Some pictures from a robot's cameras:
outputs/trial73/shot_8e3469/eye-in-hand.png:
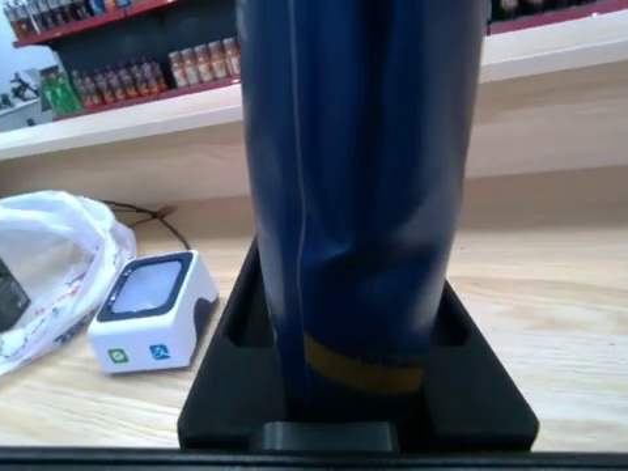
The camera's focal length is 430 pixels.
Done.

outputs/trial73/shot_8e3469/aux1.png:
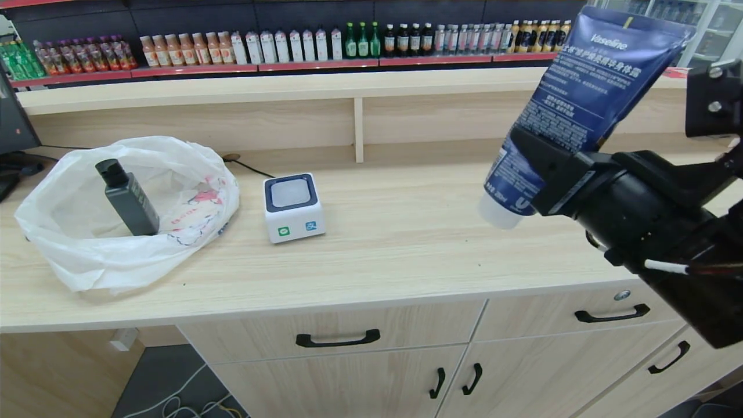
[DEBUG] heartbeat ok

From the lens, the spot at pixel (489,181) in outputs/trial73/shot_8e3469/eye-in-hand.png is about 56.9cm away.
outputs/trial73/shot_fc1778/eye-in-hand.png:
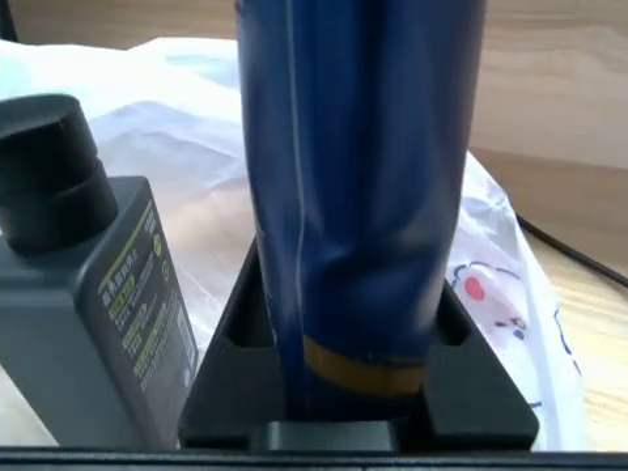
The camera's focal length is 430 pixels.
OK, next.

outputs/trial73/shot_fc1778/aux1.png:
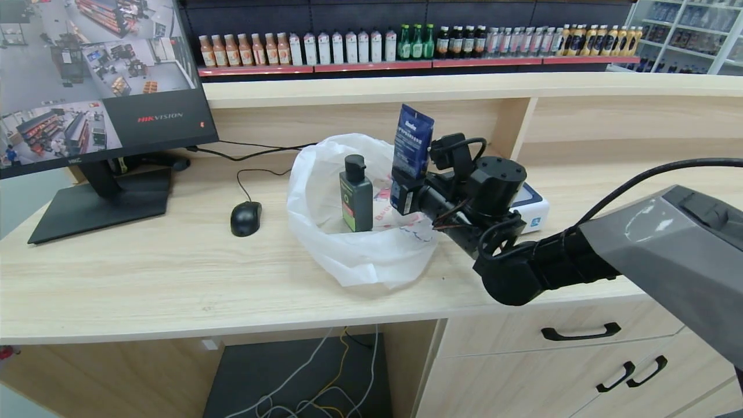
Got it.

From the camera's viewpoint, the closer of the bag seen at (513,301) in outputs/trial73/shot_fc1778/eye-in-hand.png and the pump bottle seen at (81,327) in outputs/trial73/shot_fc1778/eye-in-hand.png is the pump bottle.
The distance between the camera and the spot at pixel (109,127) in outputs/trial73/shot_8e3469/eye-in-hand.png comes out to 60.9cm.
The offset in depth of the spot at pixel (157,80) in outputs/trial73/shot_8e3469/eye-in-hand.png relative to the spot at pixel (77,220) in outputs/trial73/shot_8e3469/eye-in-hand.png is 151.4cm.
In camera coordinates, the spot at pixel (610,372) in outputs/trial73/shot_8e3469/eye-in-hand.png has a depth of 31.8cm.
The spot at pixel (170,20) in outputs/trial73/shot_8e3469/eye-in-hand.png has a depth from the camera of 210.1cm.
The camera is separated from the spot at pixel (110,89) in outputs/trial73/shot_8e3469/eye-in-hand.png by 213.6cm.
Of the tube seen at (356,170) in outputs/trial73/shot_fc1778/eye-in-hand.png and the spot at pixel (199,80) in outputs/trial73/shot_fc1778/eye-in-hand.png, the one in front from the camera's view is the tube seen at (356,170) in outputs/trial73/shot_fc1778/eye-in-hand.png.
